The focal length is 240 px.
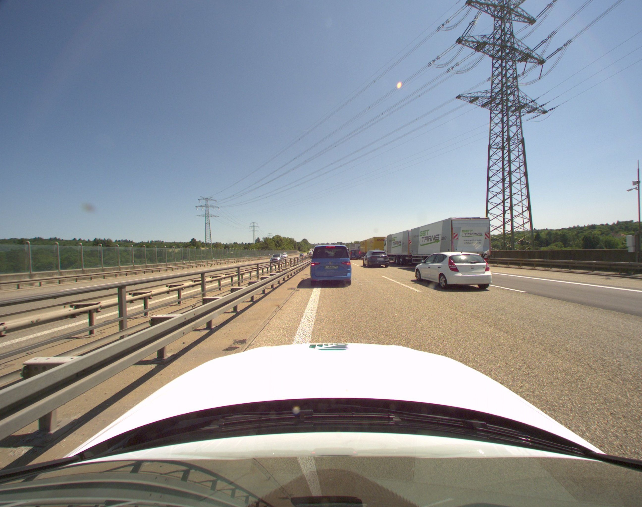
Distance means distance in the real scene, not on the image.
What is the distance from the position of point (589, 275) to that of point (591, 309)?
11.2m

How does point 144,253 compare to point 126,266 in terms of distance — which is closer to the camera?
point 126,266

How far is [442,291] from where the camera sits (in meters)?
9.19

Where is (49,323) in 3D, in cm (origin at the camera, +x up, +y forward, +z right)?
(-123, 420, -482)

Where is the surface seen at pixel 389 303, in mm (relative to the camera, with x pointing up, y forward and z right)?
(-1494, 7046, 1883)

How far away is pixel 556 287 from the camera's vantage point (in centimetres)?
955

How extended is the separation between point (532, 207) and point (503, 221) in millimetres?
6358

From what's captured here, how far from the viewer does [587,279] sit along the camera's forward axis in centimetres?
1187

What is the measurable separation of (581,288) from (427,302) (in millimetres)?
6940

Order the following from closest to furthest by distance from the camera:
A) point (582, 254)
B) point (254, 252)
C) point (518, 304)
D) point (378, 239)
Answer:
point (518, 304)
point (582, 254)
point (378, 239)
point (254, 252)

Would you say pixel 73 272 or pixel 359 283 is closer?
pixel 359 283

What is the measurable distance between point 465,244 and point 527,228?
50537mm

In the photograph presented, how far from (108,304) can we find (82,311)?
46 cm

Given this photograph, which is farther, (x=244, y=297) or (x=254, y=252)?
(x=254, y=252)

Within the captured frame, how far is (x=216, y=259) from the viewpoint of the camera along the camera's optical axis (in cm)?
5137

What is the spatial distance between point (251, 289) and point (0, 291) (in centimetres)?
2307

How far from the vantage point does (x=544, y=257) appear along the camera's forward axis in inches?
737

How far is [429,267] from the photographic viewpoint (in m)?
11.0

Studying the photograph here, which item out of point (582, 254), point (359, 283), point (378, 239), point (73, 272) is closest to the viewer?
point (359, 283)

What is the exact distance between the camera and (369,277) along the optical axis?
14594 millimetres

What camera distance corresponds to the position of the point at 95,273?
80.1 ft

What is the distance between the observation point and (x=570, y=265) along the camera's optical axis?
15827 mm

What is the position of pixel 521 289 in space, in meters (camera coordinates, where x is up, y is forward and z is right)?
(-1.40, 9.19, 7.50)
